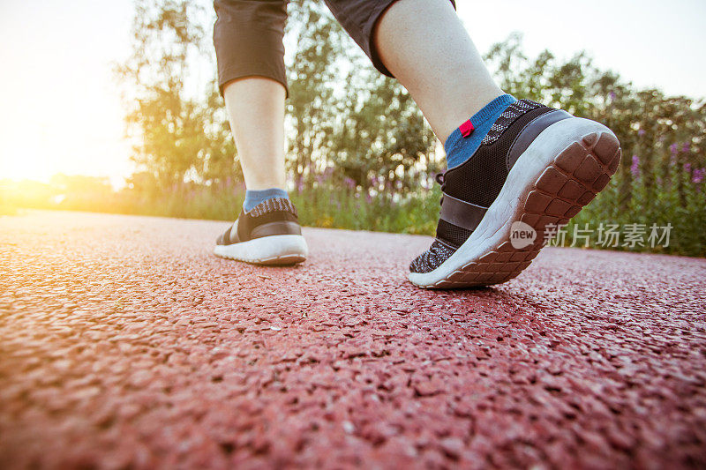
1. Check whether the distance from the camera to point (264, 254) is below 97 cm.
yes
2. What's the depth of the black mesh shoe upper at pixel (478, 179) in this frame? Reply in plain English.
From the viewpoint of this photo, the black mesh shoe upper at pixel (478, 179) is 45.5 cm away.
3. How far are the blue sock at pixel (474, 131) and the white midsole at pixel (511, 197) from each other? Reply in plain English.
The direct distance between the blue sock at pixel (474, 131) and the white midsole at pixel (511, 197) works out to 8.4 cm.
